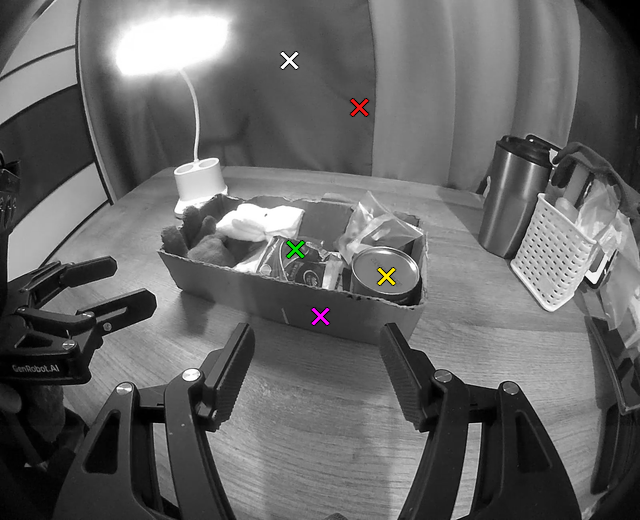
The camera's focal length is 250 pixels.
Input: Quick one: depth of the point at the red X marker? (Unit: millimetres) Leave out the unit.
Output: 392
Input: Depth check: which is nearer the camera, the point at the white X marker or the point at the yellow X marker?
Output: point at the yellow X marker
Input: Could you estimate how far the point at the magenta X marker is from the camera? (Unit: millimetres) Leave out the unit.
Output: 198
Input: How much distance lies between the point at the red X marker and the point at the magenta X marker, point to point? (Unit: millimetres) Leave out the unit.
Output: 396
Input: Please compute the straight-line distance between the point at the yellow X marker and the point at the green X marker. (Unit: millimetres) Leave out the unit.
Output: 85
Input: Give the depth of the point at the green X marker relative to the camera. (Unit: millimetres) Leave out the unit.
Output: 221
